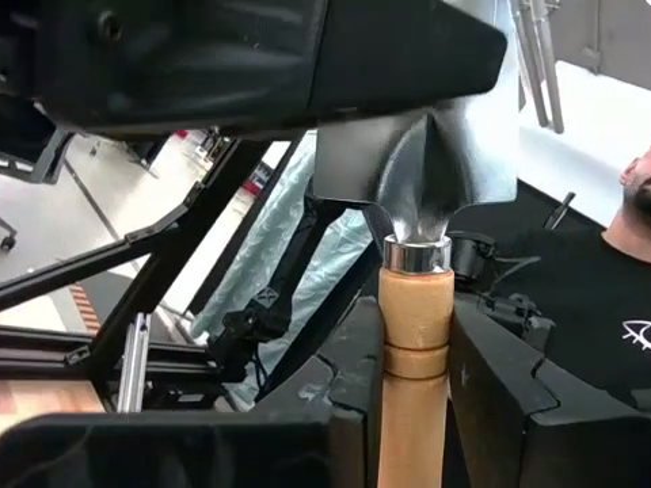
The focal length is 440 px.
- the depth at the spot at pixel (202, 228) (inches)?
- Roughly 23.0 inches from the viewpoint.
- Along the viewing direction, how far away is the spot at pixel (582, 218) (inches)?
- I'd estimate 64.8 inches.
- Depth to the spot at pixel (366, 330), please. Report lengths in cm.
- It's about 8.3 centimetres away.
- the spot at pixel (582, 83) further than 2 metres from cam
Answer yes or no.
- Yes
